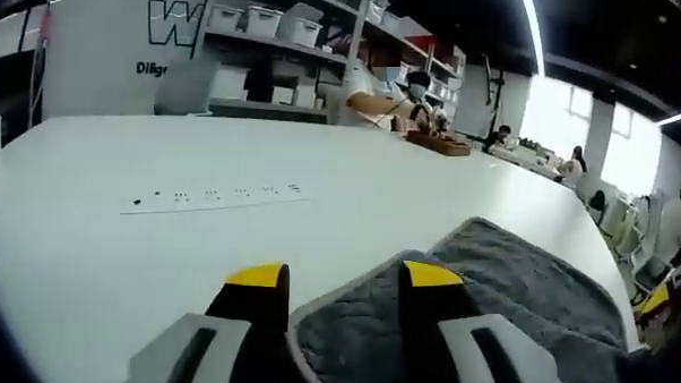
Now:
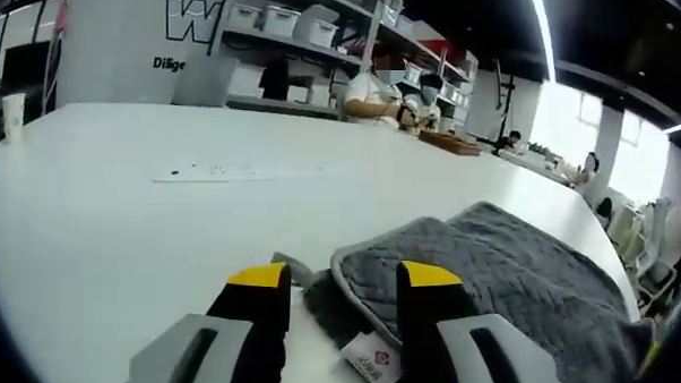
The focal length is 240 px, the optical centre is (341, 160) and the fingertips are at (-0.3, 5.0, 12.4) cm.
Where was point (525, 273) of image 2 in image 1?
[519, 312]
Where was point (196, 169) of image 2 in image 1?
[160, 197]
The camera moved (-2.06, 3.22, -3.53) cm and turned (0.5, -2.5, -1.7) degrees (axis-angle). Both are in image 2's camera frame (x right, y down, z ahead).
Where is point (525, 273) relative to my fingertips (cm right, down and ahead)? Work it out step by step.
Match in image 1: (519, 312)
Lens distortion: too large to triangulate
Estimated depth ≈ 16.5 cm
Right of the camera ≈ 18.4 cm
Down from the camera ≈ 11.3 cm
From the fingertips = (right, down, depth) − fingertips = (18.4, 11.3, 16.5) − (-0.3, 5.0, 12.4) = (18.7, 6.3, 4.1) cm
Would closing now pinch that exact spot? no
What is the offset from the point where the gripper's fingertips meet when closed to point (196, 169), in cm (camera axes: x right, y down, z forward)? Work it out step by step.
Match in image 1: (160, 197)
Lens distortion: too large to triangulate
Estimated depth ≈ 27.4 cm
Right of the camera ≈ -19.0 cm
Down from the camera ≈ 1.2 cm
From the fingertips = (right, down, depth) − fingertips = (-19.0, 1.2, 27.4) − (-0.3, 5.0, 12.4) = (-18.7, -3.8, 15.0) cm
Would closing now pinch that exact spot? no
